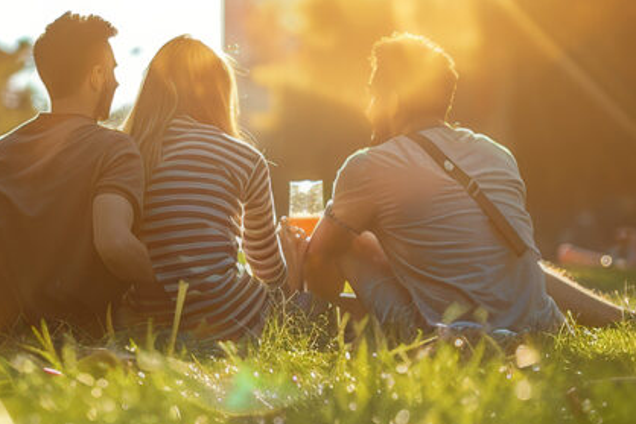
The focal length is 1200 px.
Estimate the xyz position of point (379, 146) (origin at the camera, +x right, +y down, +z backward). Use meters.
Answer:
(0.30, -0.32, -6.06)

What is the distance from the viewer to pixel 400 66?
6236 mm

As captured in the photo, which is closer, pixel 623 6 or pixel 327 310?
pixel 327 310

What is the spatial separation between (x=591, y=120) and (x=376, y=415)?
35.8 m

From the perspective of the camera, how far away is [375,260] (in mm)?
6233

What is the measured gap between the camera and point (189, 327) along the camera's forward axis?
5.57 meters

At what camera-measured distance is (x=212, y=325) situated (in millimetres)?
5536

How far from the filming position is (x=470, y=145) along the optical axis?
20.2 ft

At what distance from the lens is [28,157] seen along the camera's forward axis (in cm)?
541

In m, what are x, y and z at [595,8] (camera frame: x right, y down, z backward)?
(6.53, -4.79, -29.27)

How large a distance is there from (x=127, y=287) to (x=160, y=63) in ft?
3.72

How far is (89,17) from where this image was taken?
5631mm

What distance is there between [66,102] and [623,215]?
157 feet

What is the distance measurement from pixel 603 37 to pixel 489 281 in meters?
27.4

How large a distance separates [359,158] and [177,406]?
142 inches

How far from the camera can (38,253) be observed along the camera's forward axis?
5336 mm

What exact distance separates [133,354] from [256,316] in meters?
2.02

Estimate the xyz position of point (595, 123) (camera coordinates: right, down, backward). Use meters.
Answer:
(8.38, -2.64, -37.32)

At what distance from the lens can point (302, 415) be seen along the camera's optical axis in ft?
7.97

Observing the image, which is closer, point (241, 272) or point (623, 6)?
point (241, 272)
